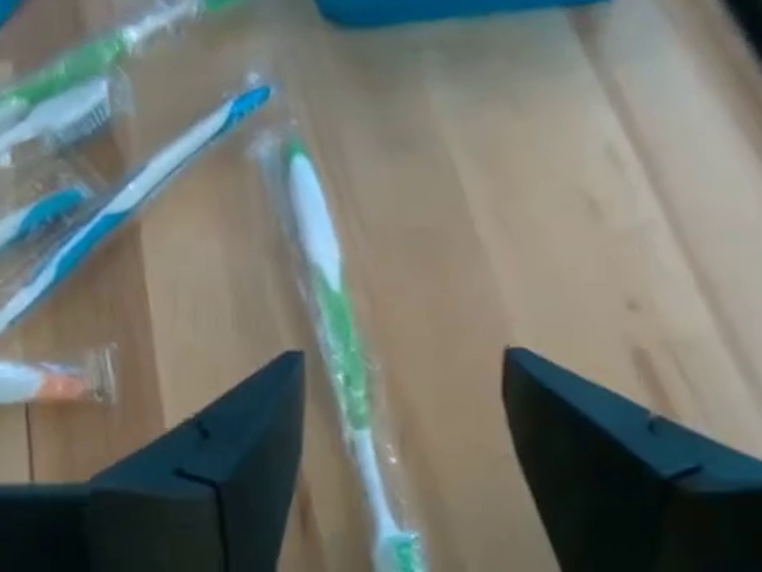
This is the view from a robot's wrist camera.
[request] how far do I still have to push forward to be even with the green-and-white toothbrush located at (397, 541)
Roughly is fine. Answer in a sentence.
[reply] In the pointing direction, the distance still to close between the jaws and the green-and-white toothbrush located at (397, 541) is 0.04 meters.
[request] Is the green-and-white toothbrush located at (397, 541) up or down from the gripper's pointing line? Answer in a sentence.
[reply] In gripper coordinates, pointing straight at the green-and-white toothbrush located at (397, 541) requires the gripper to move down.
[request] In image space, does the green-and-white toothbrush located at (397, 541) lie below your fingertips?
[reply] Yes.
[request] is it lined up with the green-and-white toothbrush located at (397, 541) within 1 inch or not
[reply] No
